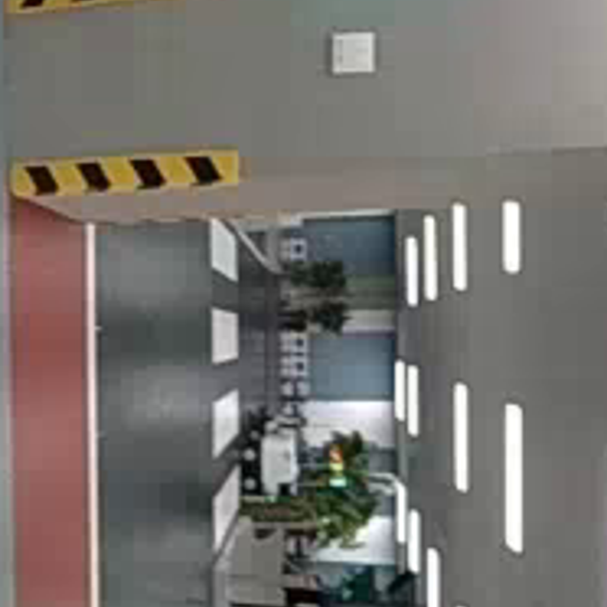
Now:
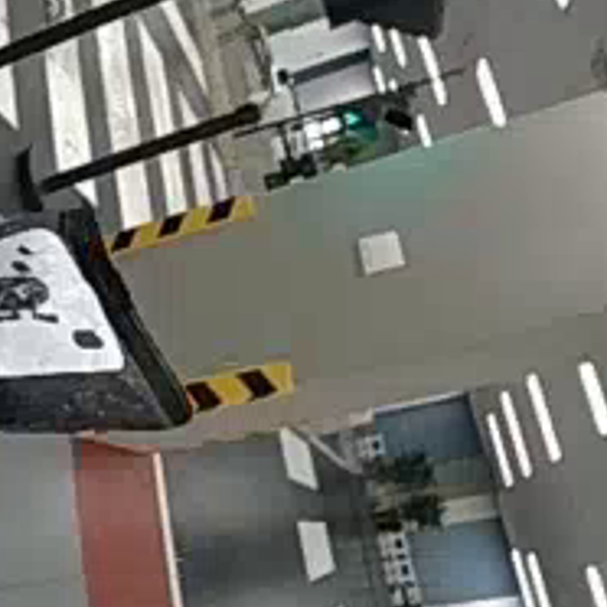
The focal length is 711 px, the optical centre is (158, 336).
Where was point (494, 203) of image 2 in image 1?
[477, 22]
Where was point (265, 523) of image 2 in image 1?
[183, 306]
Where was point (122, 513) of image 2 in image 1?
[50, 277]
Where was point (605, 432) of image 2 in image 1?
[511, 269]
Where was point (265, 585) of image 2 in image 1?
[173, 361]
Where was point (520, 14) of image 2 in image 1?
out of view
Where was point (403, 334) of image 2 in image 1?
[354, 143]
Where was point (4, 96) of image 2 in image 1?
out of view
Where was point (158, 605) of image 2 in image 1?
[73, 365]
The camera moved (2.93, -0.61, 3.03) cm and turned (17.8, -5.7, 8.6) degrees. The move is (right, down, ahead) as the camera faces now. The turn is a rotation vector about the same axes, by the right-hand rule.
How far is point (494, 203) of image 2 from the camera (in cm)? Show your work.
Same point in image 1: (477, 22)
Lens distortion: small
Without the rotation = (477, 22) rotated by (-17.8, 5.7, -8.6) degrees = (499, 206)
Shift in x = 499 - 494 = 5 px, too small to triangulate
Depth by eye ≈ 218.8 cm
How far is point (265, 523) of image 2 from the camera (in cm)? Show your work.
Same point in image 1: (183, 306)
Lens distortion: small
Without the rotation = (183, 306) rotated by (-17.8, 5.7, -8.6) degrees = (269, 522)
Shift in x = 269 - 265 = 4 px, too small to triangulate
Depth by eye ≈ 535.7 cm
